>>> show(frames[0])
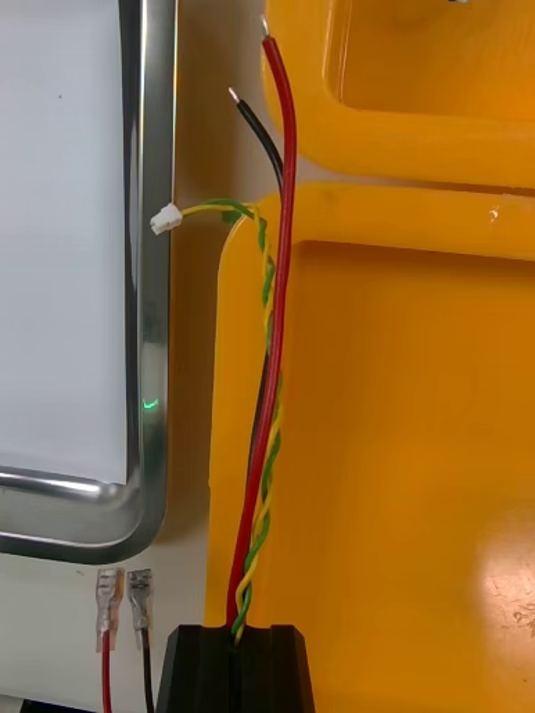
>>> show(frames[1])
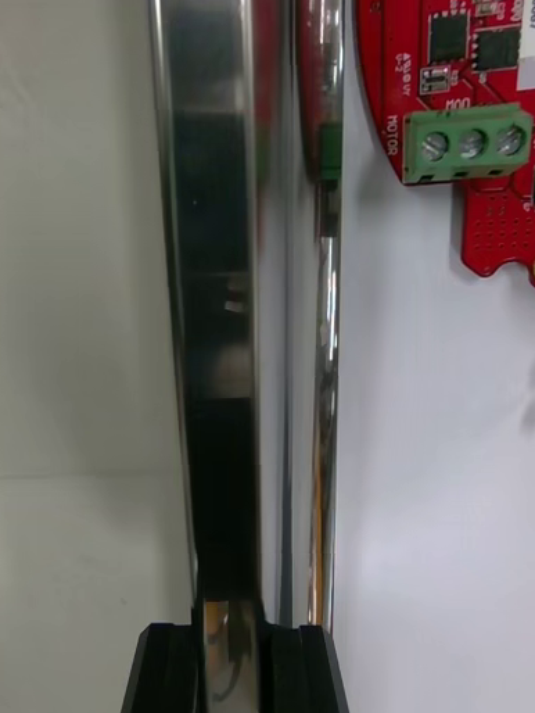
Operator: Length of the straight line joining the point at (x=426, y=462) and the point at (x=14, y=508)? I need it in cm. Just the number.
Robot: 8.7
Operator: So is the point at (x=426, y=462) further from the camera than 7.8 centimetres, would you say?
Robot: yes
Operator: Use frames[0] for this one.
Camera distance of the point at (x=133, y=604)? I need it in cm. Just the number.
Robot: 27.4
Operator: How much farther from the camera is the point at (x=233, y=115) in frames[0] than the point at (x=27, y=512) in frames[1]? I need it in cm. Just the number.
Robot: 9.0
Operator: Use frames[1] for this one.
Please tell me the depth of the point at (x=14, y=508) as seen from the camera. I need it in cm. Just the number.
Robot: 11.3
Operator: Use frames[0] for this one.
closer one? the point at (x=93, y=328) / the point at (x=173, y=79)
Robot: point at (x=173, y=79)
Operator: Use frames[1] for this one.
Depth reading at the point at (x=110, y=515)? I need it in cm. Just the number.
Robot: 11.3
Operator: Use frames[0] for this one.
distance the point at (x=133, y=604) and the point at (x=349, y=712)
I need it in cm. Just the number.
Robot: 12.5
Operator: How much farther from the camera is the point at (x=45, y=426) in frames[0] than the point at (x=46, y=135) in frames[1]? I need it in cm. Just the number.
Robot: 15.7
